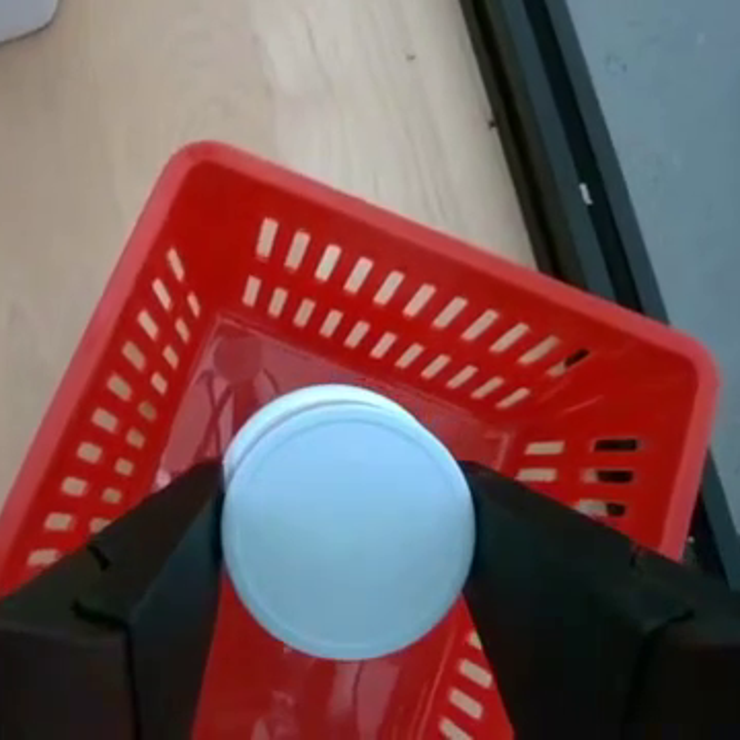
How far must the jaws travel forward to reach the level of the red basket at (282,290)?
62 mm
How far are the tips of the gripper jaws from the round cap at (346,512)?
22 mm
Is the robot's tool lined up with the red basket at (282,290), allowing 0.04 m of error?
yes
